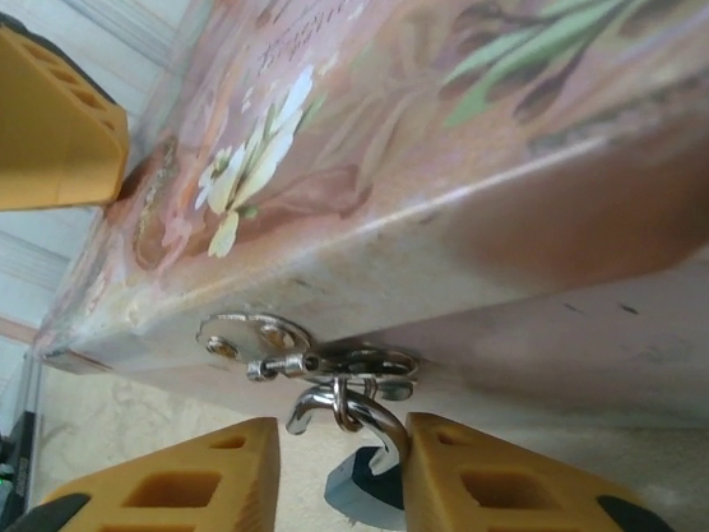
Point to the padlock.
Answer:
(366, 496)

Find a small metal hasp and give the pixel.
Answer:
[246,332]

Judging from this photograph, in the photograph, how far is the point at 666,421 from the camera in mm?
92

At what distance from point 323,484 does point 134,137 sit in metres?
0.137

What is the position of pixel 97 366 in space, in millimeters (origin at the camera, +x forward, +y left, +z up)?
(126, 66, -26)

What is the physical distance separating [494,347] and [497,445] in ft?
0.060

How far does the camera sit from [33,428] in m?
0.460

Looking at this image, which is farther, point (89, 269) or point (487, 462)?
point (89, 269)

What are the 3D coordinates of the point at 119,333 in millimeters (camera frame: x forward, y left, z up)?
(94, 45, -13)

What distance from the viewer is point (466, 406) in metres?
0.106

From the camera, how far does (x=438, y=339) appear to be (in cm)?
7.3

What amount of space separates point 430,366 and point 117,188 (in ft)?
0.349

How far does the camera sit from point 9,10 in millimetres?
543

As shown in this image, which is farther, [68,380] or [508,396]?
[68,380]

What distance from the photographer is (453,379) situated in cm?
8.9

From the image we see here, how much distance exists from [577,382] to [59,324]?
0.128m

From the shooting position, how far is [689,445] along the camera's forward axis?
9.3 centimetres

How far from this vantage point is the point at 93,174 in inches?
5.53

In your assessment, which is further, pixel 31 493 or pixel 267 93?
pixel 31 493
